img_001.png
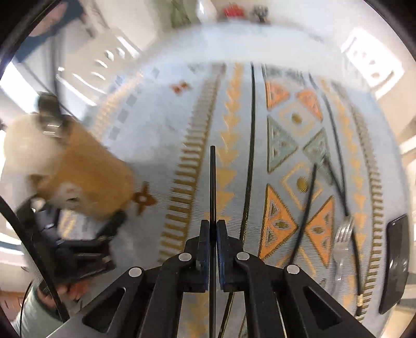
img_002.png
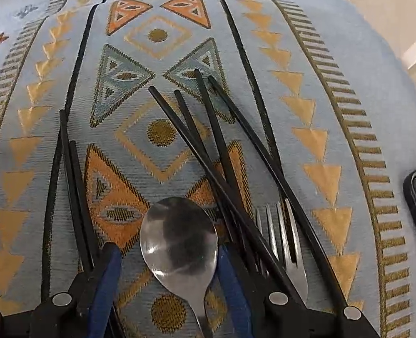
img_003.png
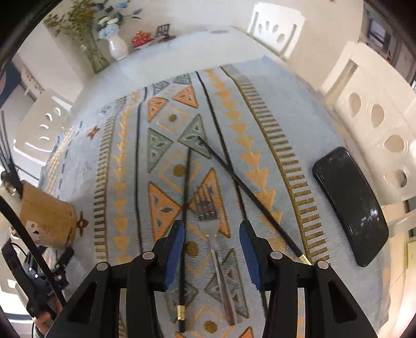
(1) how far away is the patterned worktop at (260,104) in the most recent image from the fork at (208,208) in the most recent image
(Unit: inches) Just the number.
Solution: 7.0
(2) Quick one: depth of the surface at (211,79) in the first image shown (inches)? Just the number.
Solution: 9.4
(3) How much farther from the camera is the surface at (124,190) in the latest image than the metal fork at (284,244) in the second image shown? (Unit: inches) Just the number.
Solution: 3.1
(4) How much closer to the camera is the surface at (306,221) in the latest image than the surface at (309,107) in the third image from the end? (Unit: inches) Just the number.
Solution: 1.3
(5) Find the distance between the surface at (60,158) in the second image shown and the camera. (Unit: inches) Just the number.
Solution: 5.5
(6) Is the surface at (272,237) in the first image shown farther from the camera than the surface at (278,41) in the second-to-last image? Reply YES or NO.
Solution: NO.
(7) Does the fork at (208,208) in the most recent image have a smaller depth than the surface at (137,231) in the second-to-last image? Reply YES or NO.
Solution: NO.
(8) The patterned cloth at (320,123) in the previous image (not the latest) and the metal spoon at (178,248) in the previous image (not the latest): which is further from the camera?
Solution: patterned cloth
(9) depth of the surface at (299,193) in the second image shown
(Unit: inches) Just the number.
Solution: 5.5
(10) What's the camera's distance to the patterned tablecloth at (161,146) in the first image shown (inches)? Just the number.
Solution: 7.9
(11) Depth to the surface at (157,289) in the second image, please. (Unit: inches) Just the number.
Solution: 4.4
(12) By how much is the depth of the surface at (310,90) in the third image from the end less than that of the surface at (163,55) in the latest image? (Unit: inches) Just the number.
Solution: 7.8
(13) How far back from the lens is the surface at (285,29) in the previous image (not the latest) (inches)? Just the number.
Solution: 8.3
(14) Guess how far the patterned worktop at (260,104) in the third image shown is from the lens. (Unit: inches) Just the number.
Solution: 8.7
